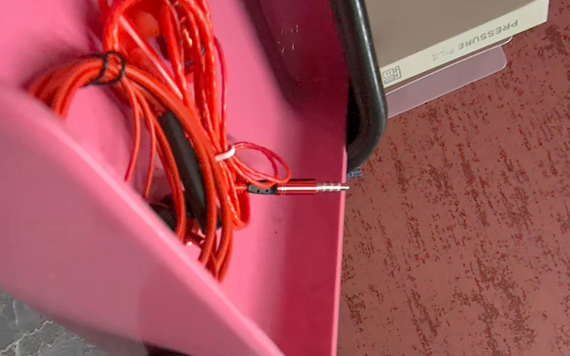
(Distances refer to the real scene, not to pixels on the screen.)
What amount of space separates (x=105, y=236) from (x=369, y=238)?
692 mm

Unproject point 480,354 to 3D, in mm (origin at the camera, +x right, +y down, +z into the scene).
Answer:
(257, 232, 668)

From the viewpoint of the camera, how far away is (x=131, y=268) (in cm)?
6.1

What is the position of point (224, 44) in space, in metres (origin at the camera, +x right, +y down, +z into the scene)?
(-0.026, -0.050, 0.180)

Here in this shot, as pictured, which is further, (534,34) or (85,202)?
(534,34)

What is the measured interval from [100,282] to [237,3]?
157 millimetres

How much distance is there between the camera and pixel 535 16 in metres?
0.377

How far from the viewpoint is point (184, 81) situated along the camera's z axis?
0.400ft

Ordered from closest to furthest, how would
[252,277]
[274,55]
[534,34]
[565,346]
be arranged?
[252,277], [274,55], [565,346], [534,34]

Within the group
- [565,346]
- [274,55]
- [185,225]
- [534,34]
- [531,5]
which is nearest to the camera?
[185,225]

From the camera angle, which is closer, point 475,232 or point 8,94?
point 8,94

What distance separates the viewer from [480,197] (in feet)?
2.322

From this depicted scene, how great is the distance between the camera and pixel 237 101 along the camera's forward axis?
18.5cm

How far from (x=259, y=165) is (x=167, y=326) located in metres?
0.125

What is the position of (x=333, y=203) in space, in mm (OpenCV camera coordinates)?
(20, 12, 215)

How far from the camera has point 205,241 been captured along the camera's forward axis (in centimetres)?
11.5

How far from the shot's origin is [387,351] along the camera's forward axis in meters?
0.688

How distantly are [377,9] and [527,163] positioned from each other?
41.1 centimetres

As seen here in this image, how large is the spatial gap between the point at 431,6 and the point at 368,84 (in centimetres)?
20.9

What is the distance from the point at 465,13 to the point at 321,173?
0.703ft

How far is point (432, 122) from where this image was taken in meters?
0.741

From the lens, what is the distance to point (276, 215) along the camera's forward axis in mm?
206

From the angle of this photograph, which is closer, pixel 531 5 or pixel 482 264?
pixel 531 5
